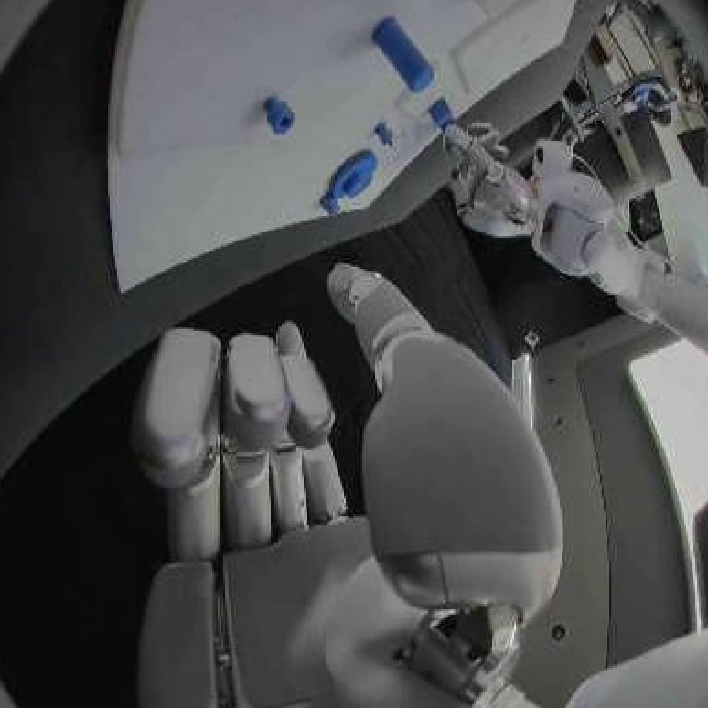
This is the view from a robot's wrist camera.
Pixel (403,139) appears at a camera distance of 265 millimetres.
The Euclidean distance from pixel (266,247) to pixel (357,214) measures 217 millimetres.
Comparing pixel (370,105) with pixel (266,247), the object at greater depth is pixel (266,247).
Along the camera's viewing axis, pixel (480,308) is 2204 millimetres out.
The distance between the lens and pixel (302,125) is 144 millimetres.
From the look of it, pixel (421,214) is 1790 millimetres from the camera.
Going straight from pixel (302,125) to pixel (403,139) covers 177 millimetres.
